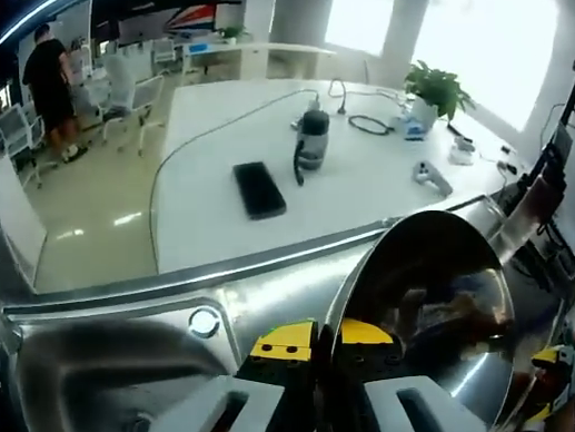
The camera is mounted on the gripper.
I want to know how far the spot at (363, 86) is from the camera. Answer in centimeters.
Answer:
136.5 centimetres.
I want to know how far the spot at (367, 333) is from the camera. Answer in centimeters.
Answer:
8.6 centimetres.
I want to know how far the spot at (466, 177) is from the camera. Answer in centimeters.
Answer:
66.2 centimetres.
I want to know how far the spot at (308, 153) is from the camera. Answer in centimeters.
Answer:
52.9 centimetres.
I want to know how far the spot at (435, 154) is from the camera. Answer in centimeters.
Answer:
75.2 centimetres.
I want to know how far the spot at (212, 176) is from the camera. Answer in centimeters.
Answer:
50.8 centimetres.
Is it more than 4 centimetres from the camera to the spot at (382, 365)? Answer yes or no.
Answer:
Yes.
